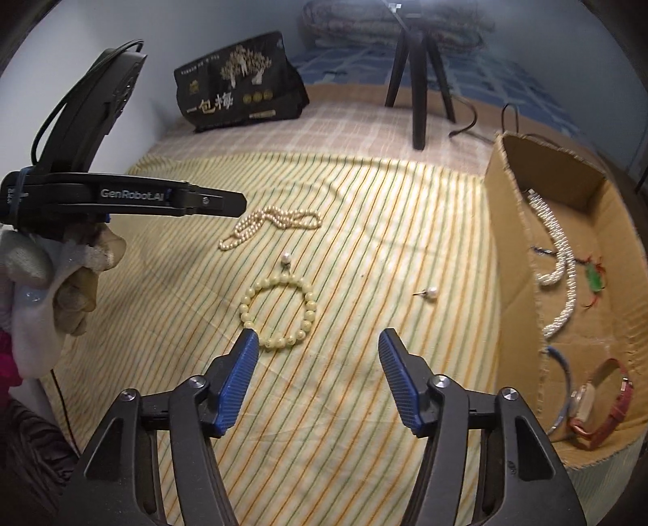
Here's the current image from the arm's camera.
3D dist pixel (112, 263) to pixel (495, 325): 270 millimeters.
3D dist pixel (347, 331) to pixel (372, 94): 407 millimeters.
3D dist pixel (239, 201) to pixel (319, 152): 147 millimeters.
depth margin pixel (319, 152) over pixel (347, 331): 109 millimeters.
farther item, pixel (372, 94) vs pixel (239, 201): Pixel (372, 94).
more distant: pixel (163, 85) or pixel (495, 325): Pixel (163, 85).
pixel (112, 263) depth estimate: 125 millimeters.
